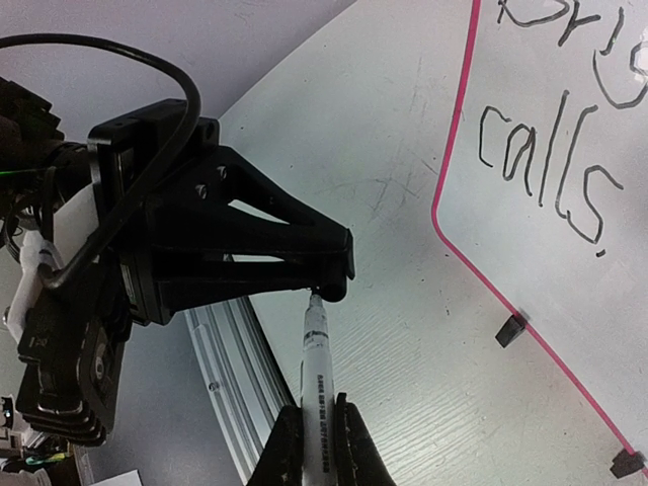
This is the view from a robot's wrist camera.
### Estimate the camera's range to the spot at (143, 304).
0.145 m

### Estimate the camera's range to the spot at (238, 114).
0.578 m

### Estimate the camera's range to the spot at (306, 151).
0.458 m

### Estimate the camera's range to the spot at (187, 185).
0.131 m

